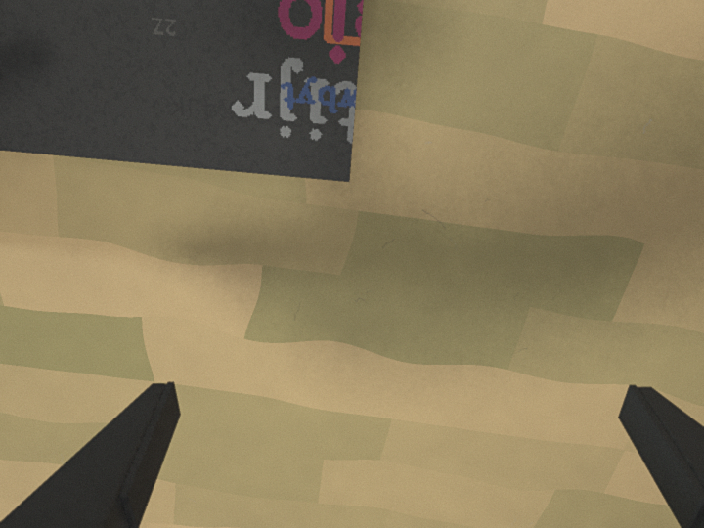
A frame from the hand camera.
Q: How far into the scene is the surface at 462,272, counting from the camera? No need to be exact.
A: roughly 19 centimeters
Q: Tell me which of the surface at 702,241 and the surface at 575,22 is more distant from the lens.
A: the surface at 702,241
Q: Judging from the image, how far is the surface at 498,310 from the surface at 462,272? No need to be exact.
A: roughly 2 centimeters
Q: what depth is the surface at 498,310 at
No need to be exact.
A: roughly 19 centimeters
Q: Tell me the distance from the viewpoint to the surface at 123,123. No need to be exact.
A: roughly 17 centimeters
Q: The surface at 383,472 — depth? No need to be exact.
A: roughly 23 centimeters
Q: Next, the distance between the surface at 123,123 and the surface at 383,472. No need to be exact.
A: roughly 17 centimeters
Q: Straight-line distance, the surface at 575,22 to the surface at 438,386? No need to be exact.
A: roughly 13 centimeters
